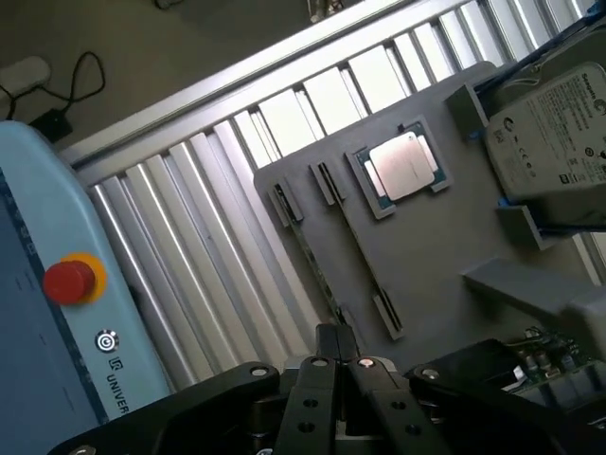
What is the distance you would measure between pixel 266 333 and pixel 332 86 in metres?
0.206

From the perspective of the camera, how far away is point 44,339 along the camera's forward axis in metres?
0.274

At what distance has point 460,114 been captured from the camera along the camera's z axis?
27.4 centimetres

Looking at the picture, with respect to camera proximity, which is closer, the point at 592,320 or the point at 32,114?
the point at 592,320

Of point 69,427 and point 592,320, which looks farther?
point 69,427

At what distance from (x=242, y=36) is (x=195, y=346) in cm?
107.3

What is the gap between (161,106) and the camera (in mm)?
297

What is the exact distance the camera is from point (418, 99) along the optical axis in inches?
11.33

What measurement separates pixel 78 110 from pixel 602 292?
1.362 metres

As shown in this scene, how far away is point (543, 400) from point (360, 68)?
309 mm

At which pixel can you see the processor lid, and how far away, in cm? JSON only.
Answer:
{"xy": [405, 166], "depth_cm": 27.6}

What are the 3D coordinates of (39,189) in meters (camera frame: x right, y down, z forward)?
(-0.187, -0.030, 0.262)

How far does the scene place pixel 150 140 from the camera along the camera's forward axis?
11.89 inches

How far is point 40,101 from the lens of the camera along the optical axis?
3.806 ft

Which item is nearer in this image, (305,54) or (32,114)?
(305,54)

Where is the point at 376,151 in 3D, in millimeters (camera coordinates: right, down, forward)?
(55, -60, 276)

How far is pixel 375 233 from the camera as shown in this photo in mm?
293

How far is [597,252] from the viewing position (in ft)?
0.975
